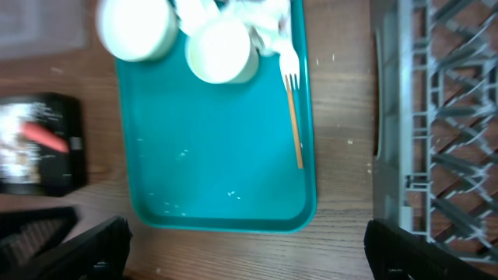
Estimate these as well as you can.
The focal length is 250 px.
<question>What's the approach distance from the fingertips to the small white bowl at (137, 24)?</question>
<answer>Approx. 0.347 meters.</answer>
<question>What would it take, sideways and vertically, for the arm to point at the small white bowl at (137, 24)?</question>
<answer>Left by 0.170 meters, up by 0.071 meters.</answer>
